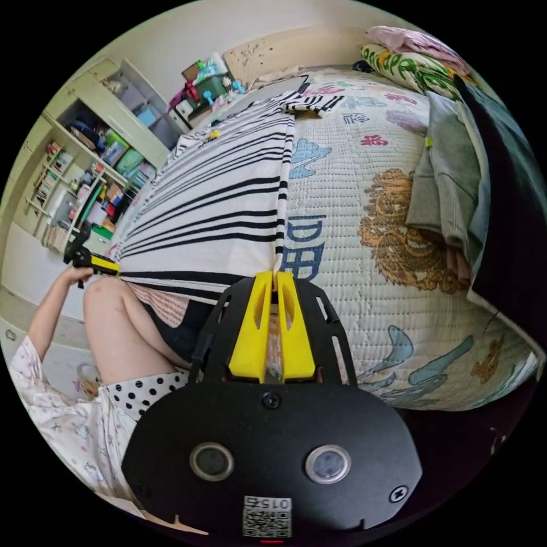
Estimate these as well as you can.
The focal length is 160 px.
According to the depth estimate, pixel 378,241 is 20 cm from the camera.
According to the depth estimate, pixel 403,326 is 15 cm from the camera.
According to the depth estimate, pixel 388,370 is 15 cm from the camera.
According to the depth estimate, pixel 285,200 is 26 cm from the camera.
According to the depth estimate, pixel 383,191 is 21 cm from the camera.
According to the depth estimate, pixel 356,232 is 21 cm from the camera.
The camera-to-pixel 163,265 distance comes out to 33 cm.
